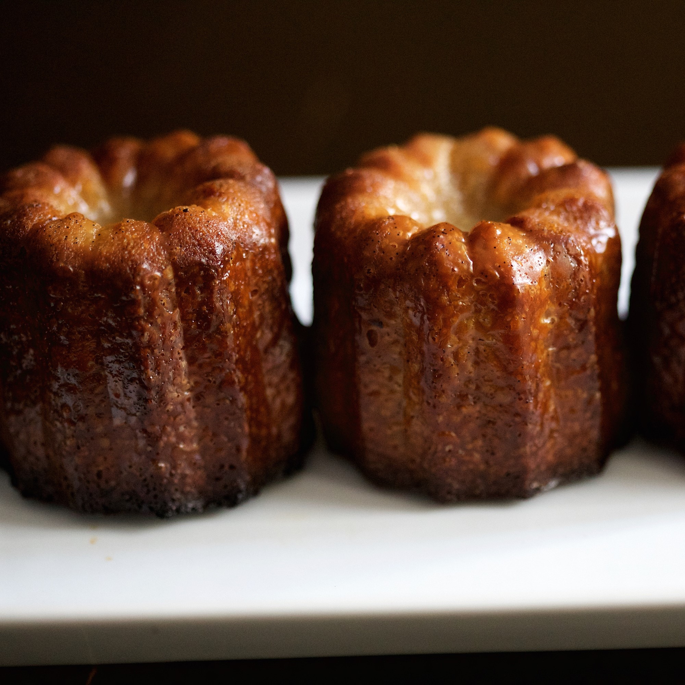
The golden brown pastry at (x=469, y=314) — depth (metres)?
The golden brown pastry at (x=469, y=314) appears at a camera distance of 0.21m.
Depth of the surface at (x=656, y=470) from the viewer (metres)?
Looking through the camera, the surface at (x=656, y=470) is about 0.23m away.
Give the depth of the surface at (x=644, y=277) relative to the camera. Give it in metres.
Looking through the camera, the surface at (x=644, y=277) is about 0.23m away.
